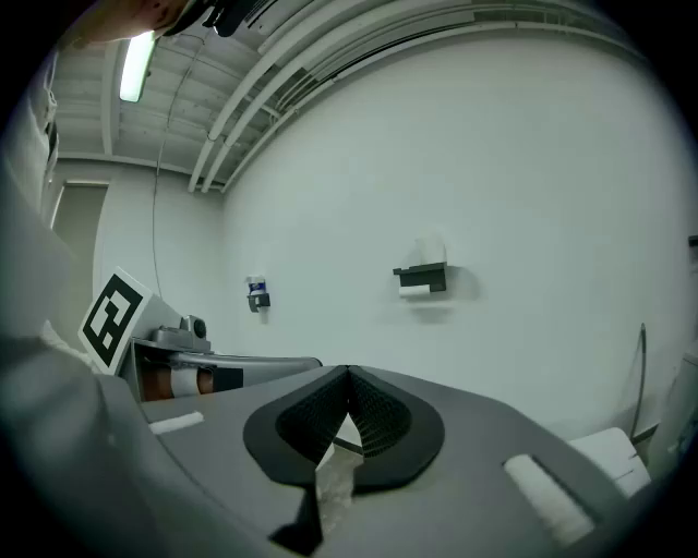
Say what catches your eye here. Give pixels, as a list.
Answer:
- holder (424,279)

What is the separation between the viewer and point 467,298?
1.662 ft

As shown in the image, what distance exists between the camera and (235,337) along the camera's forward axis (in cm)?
159.3

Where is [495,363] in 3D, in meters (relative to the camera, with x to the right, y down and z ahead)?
(0.525, 0.300, 0.442)

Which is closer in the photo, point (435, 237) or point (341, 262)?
point (435, 237)

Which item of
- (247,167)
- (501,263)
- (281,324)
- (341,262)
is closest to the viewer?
(501,263)

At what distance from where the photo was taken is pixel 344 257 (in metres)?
0.776

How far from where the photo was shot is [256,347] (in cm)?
130.6

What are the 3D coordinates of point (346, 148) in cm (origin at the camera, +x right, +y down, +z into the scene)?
(-2.0, -70.5, 74.5)

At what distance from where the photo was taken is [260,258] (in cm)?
119.3

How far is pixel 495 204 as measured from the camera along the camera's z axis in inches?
16.88

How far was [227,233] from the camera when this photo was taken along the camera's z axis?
161.1cm

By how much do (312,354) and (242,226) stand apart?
133.7 centimetres

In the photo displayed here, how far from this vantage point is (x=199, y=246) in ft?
4.847

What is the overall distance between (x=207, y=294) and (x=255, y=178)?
135.1 cm

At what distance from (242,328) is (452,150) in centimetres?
202.0

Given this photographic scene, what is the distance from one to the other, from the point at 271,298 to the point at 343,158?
39.84 inches

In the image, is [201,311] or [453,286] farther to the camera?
[201,311]
